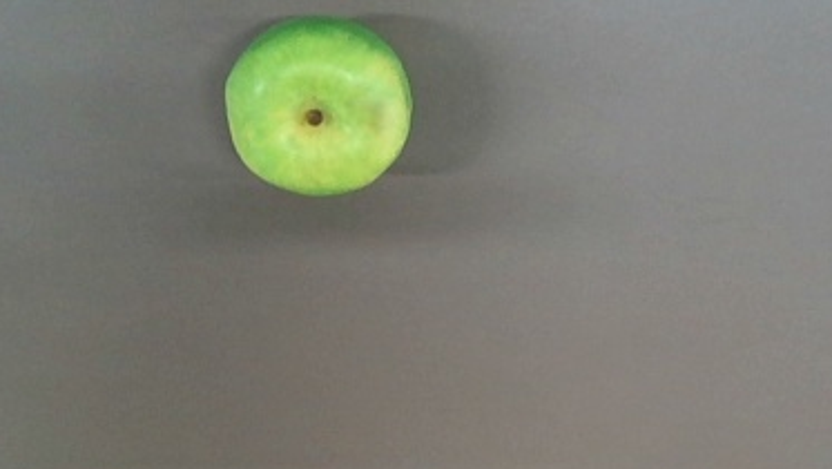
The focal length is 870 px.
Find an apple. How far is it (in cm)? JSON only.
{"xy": [320, 103], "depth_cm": 36.2}
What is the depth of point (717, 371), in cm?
47.5
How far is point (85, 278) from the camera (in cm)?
45.8
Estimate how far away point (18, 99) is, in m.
0.43
